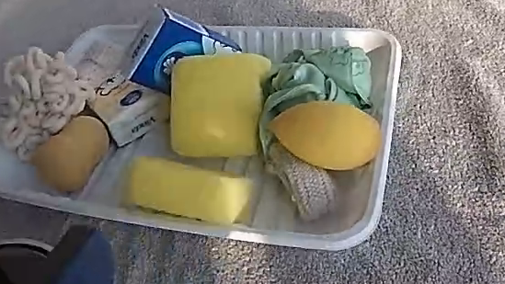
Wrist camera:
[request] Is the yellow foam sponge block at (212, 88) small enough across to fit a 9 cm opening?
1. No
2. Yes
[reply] 2.
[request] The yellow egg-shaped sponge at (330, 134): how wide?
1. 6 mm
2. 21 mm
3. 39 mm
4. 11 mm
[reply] 3.
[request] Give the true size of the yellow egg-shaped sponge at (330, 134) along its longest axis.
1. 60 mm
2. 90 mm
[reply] 1.
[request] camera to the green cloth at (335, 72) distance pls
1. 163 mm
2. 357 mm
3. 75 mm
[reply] 2.
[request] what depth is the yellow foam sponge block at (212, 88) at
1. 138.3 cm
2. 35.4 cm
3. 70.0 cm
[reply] 2.
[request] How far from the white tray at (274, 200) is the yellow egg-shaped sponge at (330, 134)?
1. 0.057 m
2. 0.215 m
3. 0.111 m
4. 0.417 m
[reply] 1.
